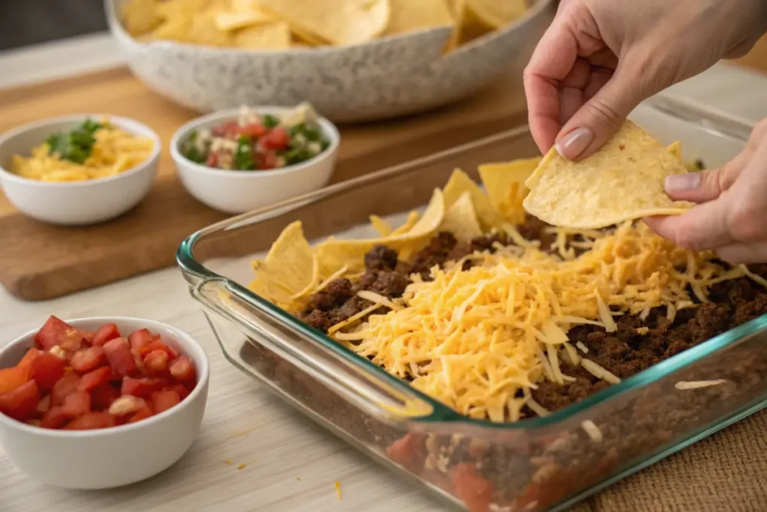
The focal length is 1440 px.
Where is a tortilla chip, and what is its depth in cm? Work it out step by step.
Position in the image: (607, 184)
Edge pixels: (523, 202), (684, 167)
Apparent size = sqrt((684 - 523)^2 + (202 - 167)^2) = 165 px
Real size: about 8.6 cm
Depth = focal length * real size / apparent size = 1440 * 8.6 / 165 = 75.1 cm
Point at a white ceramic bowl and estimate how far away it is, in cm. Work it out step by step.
Position in the image: (256, 181)
Edge pixels: (178, 170), (332, 169)
Apparent size = sqrt((332 - 178)^2 + (170 - 169)^2) = 154 px
Real size: about 9.8 cm
Depth = focal length * real size / apparent size = 1440 * 9.8 / 154 = 91.6 cm
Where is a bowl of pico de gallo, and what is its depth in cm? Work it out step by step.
Position in the image: (255, 155)
Edge pixels: (177, 166), (338, 146)
Apparent size = sqrt((338 - 177)^2 + (166 - 146)^2) = 162 px
Real size: about 10.5 cm
Depth = focal length * real size / apparent size = 1440 * 10.5 / 162 = 93.3 cm
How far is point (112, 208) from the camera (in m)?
0.905
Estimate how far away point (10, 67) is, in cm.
120.5
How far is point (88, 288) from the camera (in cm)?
88.3
